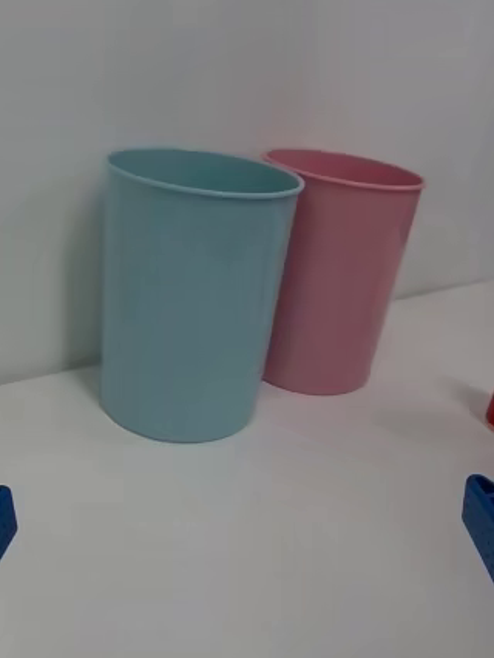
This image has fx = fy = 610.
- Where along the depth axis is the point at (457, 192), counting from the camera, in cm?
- 87.7 cm.
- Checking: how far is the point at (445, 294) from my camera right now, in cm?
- 93.8 cm.
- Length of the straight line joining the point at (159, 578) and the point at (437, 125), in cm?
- 66.5 cm.
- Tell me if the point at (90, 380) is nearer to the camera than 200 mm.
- No.
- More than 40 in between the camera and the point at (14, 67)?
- No.
